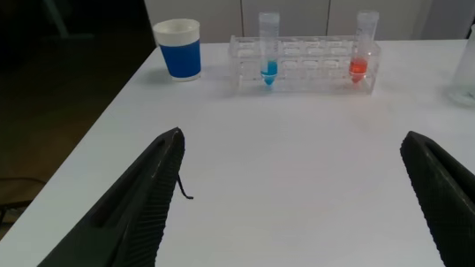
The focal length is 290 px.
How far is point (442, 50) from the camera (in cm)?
60.2
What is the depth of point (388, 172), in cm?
34.0
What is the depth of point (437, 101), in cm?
45.4
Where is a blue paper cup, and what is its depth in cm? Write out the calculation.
Location: (176, 32)
Endpoints: (175, 19), (178, 80)
Apparent size = √((178 - 175)² + (80 - 19)²) = 61 px
True size ≈ 10.7 cm
Distance from the camera = focal length × true size / apparent size = 290 × 10.7 / 61 = 50.9 cm
